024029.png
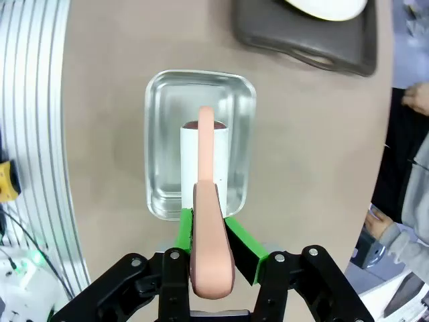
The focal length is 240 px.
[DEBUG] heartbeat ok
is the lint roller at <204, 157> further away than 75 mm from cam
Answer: Yes.
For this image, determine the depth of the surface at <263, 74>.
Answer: 336 mm.
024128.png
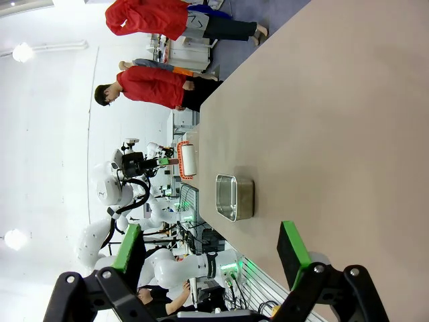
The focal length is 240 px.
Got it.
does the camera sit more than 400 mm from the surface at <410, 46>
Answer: No.
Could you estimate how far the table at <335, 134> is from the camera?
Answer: 359 mm.
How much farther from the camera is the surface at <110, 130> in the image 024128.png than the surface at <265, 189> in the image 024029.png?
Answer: 3904 mm.
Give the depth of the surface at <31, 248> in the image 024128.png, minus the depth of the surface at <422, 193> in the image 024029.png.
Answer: 3109 mm.
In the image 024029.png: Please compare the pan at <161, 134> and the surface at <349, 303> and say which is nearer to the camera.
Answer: The surface at <349, 303>.
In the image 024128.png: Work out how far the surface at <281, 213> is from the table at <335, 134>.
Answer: 225 mm.
